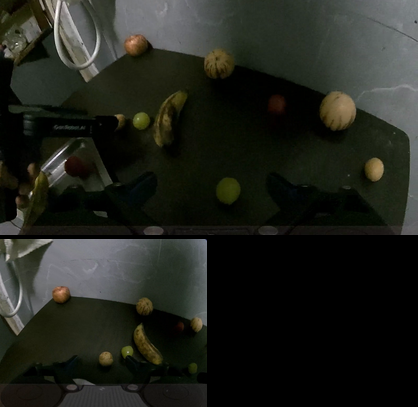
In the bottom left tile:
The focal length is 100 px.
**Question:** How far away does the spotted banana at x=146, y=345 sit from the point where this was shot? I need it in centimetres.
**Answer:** about 19.0 centimetres

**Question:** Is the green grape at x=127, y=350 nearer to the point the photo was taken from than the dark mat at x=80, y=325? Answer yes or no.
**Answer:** yes

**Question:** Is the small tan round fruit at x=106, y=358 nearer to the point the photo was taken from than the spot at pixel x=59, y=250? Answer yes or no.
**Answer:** yes

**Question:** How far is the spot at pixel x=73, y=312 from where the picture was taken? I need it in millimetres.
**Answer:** about 314 millimetres

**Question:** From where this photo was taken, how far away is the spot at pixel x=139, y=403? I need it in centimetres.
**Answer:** about 3.9 centimetres

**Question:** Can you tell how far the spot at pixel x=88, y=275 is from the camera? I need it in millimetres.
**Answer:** about 319 millimetres

